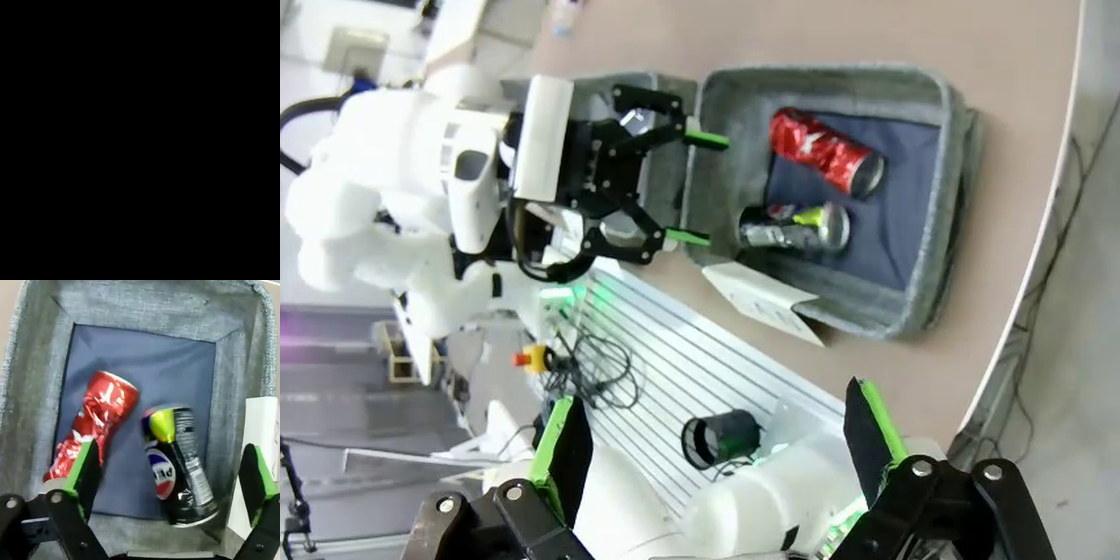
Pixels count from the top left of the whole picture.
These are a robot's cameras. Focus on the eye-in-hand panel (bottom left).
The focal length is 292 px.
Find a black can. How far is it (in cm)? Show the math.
Location: (178, 464)
Edge pixels: (153, 473), (199, 460)
Apparent size = √((199 − 153)² + (473 − 460)²) = 48 px
Physical size ≈ 4.5 cm
Depth = focal length × physical size ÷ apparent size = 292 × 4.5 ÷ 48 = 27.4 cm
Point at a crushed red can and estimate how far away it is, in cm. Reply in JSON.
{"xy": [94, 423], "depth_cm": 26.1}
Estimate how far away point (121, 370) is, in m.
0.318
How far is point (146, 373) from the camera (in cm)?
31.9
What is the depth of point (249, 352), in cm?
26.8
